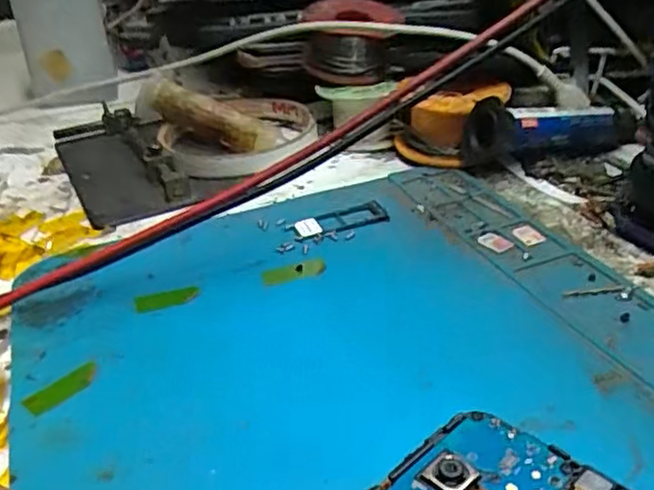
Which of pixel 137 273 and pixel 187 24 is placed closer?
pixel 137 273

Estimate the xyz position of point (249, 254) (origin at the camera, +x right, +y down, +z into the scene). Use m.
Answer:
(-0.030, 0.004, 0.250)

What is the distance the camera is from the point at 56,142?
1.231 ft

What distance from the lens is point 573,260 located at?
0.232 meters

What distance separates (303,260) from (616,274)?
0.112 metres

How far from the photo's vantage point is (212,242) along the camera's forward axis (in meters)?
0.260

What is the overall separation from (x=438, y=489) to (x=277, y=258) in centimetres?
12.2

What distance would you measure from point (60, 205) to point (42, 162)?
6.5 centimetres

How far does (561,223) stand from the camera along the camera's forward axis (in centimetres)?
25.9

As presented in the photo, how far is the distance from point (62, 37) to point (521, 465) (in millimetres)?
406

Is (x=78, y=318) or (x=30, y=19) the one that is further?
(x=30, y=19)

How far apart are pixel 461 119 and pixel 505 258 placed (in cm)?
8.3

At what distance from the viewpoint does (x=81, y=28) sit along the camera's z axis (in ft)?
1.409

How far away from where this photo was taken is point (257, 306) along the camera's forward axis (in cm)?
23.2

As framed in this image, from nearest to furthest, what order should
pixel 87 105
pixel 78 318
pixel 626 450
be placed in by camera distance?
pixel 626 450 → pixel 78 318 → pixel 87 105

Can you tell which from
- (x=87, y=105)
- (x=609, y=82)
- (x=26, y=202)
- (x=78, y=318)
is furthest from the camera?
(x=87, y=105)

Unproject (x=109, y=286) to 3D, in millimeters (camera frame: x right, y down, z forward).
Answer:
(-80, 15, 236)

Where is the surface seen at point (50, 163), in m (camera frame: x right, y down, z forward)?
(-0.150, -0.044, 0.352)

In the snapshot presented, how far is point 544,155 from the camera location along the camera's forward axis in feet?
0.961

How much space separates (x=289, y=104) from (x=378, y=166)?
7.7 cm

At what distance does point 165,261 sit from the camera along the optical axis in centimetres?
24.6

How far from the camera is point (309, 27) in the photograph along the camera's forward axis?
33.0 cm
